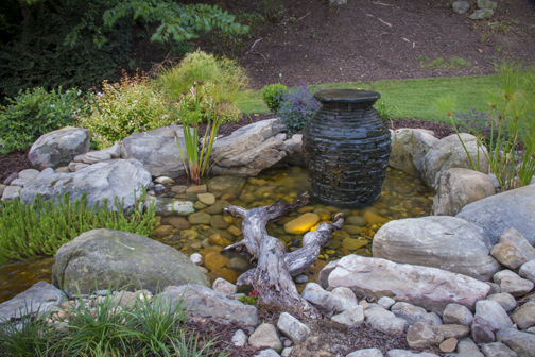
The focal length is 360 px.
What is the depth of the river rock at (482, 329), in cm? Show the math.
Endpoints: (478, 315), (478, 344)
True span ≈ 15.7 cm
Apparent span = 344 − 315 = 29 px
Distance = focal length × true span / apparent span = 360 × 15.7 / 29 = 194.9 cm
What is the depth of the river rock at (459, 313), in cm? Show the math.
Endpoints: (442, 315), (473, 315)
True span ≈ 18.9 cm
Apparent span = 473 − 442 = 31 px
Distance = focal length × true span / apparent span = 360 × 18.9 / 31 = 219.5 cm
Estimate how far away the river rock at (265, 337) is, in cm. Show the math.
Endpoints: (248, 342), (281, 342)
True span ≈ 18.3 cm
Apparent span = 281 − 248 = 33 px
Distance = focal length × true span / apparent span = 360 × 18.3 / 33 = 199.6 cm
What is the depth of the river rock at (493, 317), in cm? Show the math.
Endpoints: (476, 302), (510, 327)
True span ≈ 25.1 cm
Apparent span = √((510 − 476)² + (327 − 302)²) = 42 px
Distance = focal length × true span / apparent span = 360 × 25.1 / 42 = 215.1 cm
